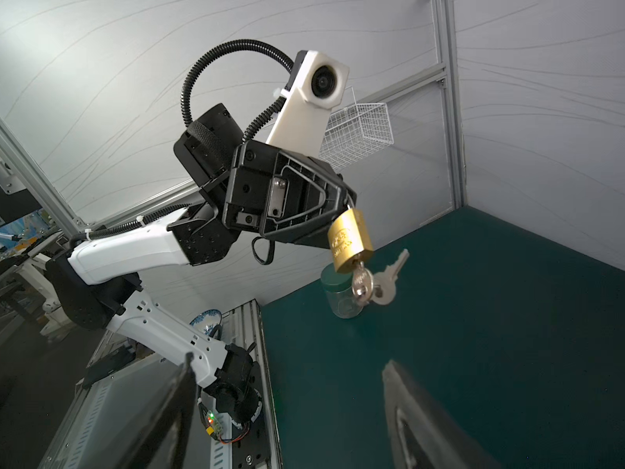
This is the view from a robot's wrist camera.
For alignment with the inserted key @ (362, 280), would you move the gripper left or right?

right

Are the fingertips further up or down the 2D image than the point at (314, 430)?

up

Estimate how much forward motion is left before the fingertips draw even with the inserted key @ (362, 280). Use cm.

~4cm

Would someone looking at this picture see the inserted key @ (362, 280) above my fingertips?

yes

